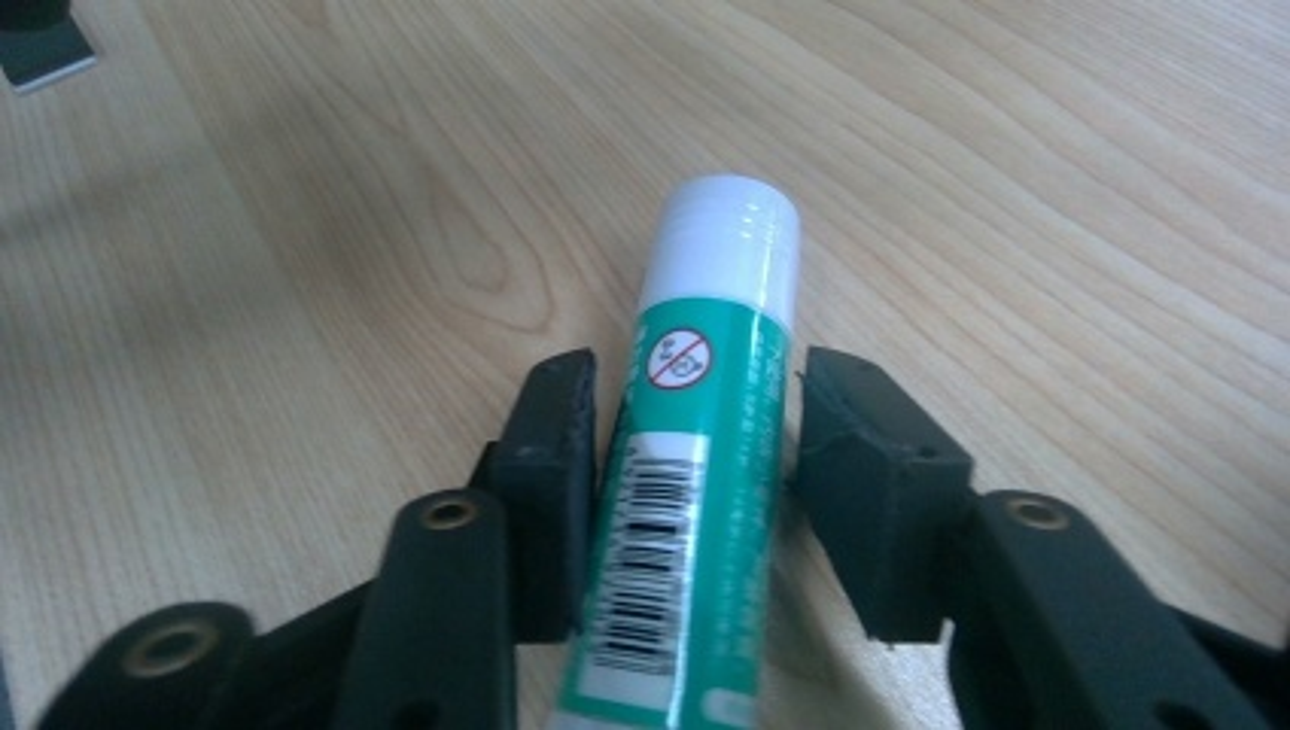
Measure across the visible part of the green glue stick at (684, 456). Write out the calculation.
Physical span ≈ 2.1 cm
Edge pixels: (611, 449), (778, 466)
Apparent span = sqrt((778 - 611)^2 + (466 - 449)^2) = 168 px
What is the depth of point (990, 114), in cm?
14.9
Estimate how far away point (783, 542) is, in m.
0.100
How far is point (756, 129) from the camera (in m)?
0.150
